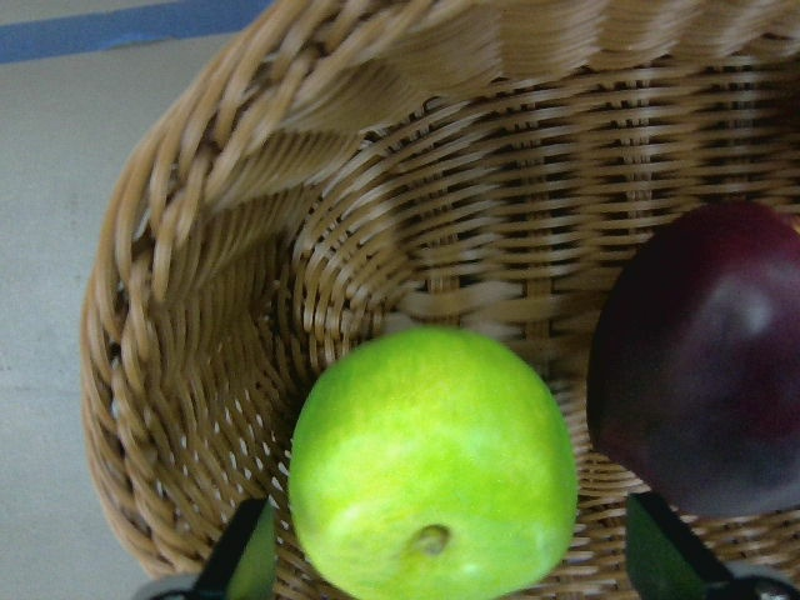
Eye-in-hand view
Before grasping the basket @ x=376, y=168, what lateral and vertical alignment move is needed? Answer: 2.0 centimeters left, 9.6 centimeters up
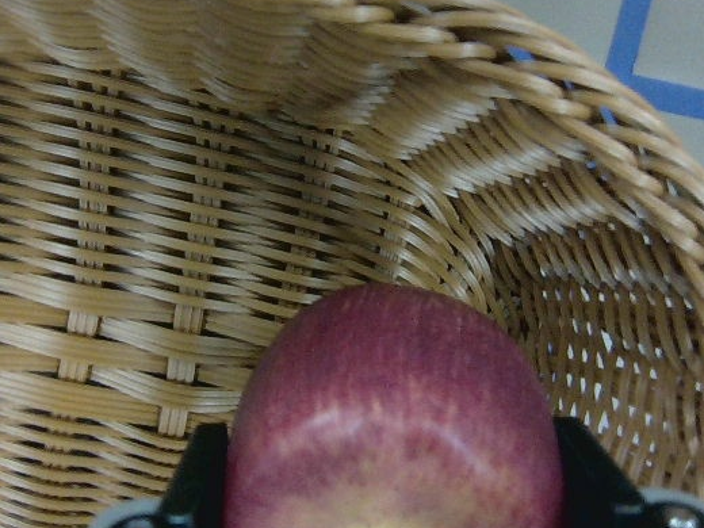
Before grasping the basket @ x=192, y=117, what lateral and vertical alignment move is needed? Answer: 5.6 centimeters left, 8.4 centimeters up
